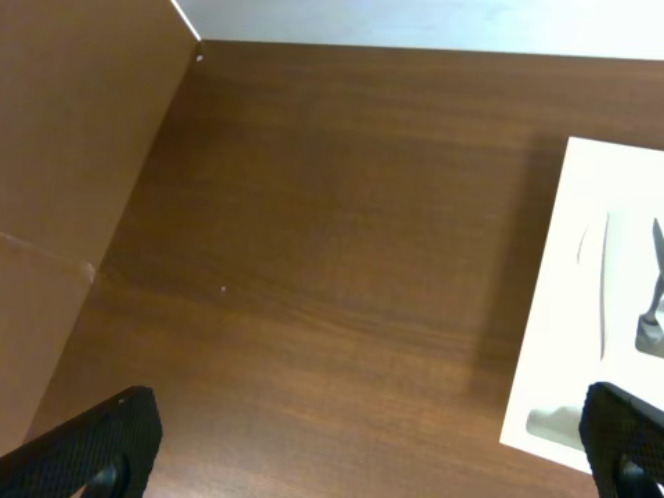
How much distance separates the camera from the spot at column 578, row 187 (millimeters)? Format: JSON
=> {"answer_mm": 477}
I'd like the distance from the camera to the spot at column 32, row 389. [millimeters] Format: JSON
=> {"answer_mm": 604}
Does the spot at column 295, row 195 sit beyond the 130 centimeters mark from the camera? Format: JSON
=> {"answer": false}
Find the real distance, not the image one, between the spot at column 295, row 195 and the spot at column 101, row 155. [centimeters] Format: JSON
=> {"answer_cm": 27.2}
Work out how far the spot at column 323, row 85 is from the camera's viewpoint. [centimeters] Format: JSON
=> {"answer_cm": 67.2}
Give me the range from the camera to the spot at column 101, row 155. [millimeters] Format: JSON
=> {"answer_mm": 644}
